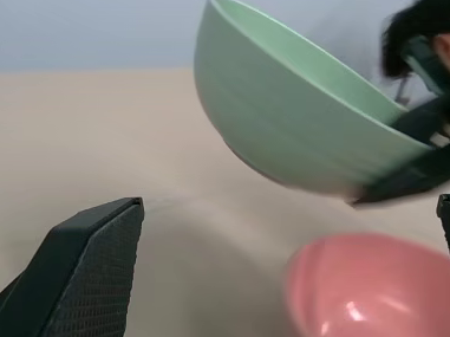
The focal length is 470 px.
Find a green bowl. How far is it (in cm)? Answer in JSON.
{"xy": [292, 110], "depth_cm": 18.9}
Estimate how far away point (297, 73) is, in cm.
17.9
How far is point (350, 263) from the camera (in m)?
0.307
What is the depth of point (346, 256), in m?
0.306
